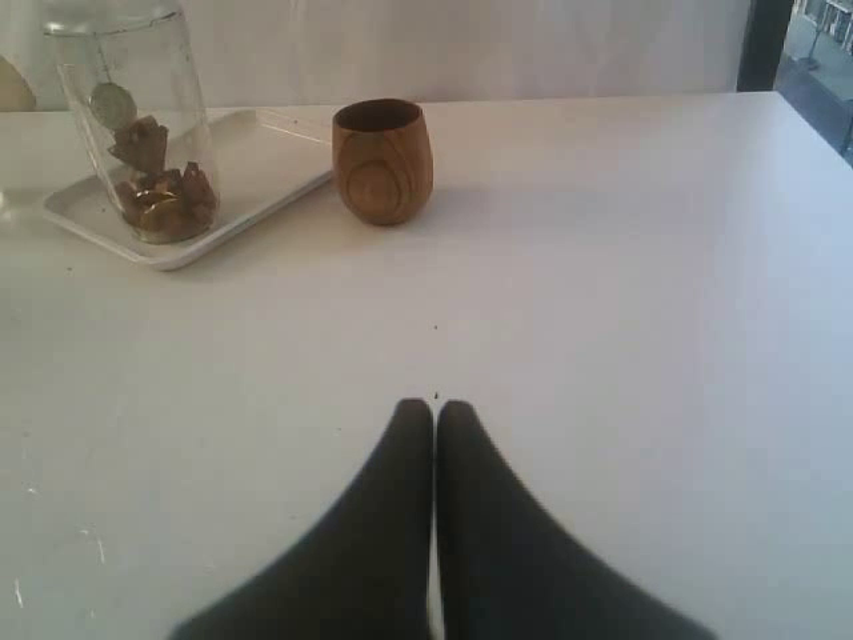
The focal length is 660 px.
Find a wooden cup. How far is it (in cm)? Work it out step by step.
Location: (380, 162)
Edge pixels: (382, 99), (382, 226)
Size in pixels = 226 - 99 = 127 px
Actual size ~ 9.1 cm
Distance = focal length * actual size / size in pixels = 660 * 9.1 / 127 = 47.3 cm
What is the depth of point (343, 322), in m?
0.392
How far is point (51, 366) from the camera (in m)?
0.375
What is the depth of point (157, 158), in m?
0.442
